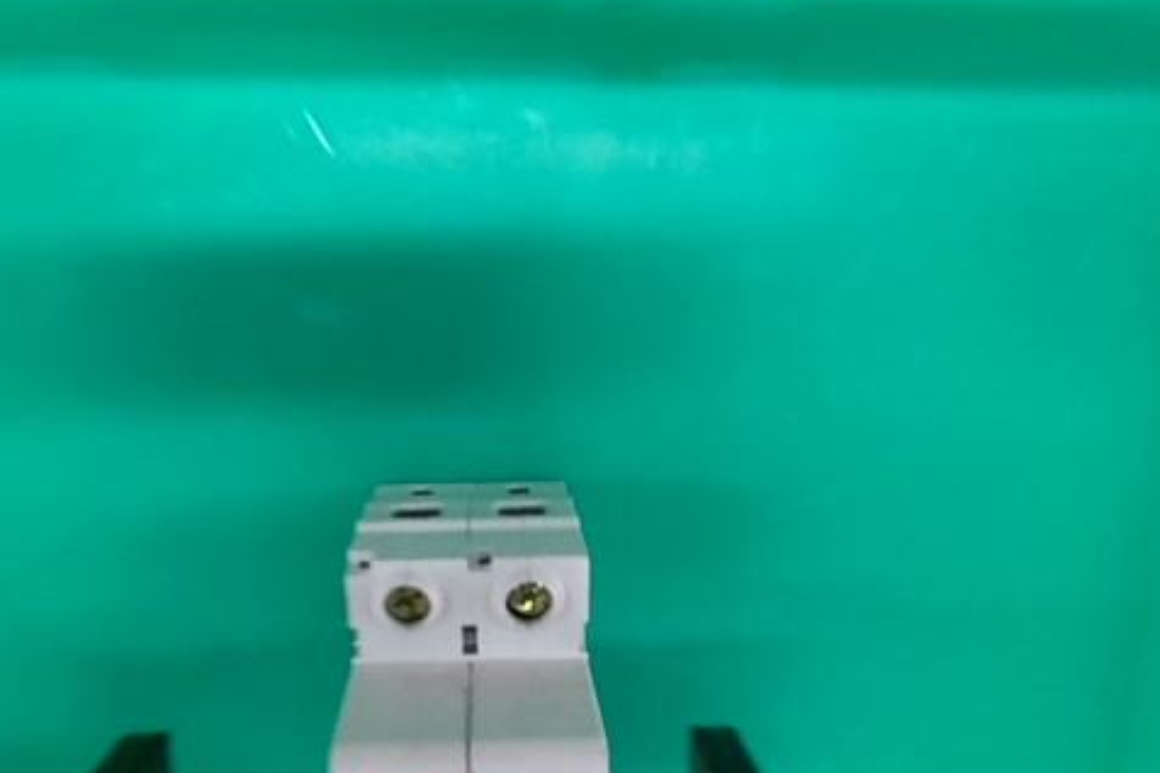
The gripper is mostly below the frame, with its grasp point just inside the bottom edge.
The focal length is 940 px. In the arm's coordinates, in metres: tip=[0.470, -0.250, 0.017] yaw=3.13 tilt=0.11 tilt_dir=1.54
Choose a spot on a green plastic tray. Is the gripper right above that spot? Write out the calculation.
Green plastic tray: pixel (876, 309)
Where the gripper would land: (429, 752)
Offset right in the picture ≈ 0.081 m
Offset up in the picture ≈ 0.073 m
Picture right, in the arm's axes = (cos(yaw), sin(yaw)) = (cos(3.13), sin(3.13)) = (-1.000, 0.012)
Picture up, in the arm's axes = (-sin(yaw), cos(yaw)) = (-0.012, -1.000)
Move = offset right × picture right + offset up × picture up = 0.081 × (-1.000, 0.012) + 0.073 × (-0.012, -1.000) = (-0.082, -0.072) m
Target = tip + move = (0.470, -0.250) + (-0.082, -0.072) = (0.388, -0.322) m
Distance to move = √((-0.082)² + (-0.072)²) = 0.109 m
Lined up (within 0.02 m)? 0.109 ≥ 0.02, so no
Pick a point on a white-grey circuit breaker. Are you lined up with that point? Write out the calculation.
White-grey circuit breaker: pixel (470, 759)
Where the gripper would land: (429, 752)
Offset right in the picture ≈ 0.008 m
Offset up in the picture ≈ 0.023 m
Picture right, in the arm's axes = (cos(yaw), sin(yaw)) = (cos(3.13), sin(3.13)) = (-1.000, 0.012)
Picture up, in the arm's axes = (-sin(yaw), cos(yaw)) = (-0.012, -1.000)
Move = offset right × picture right + offset up × picture up = 0.008 × (-1.000, 0.012) + 0.023 × (-0.012, -1.000) = (-0.008, -0.023) m
Target = tip + move = (0.470, -0.250) + (-0.008, -0.023) = (0.462, -0.273) m
Distance to move = √((-0.008)² + (-0.023)²) = 0.024 m
Lined up (within 0.02 m)? 0.024 ≥ 0.02, so no
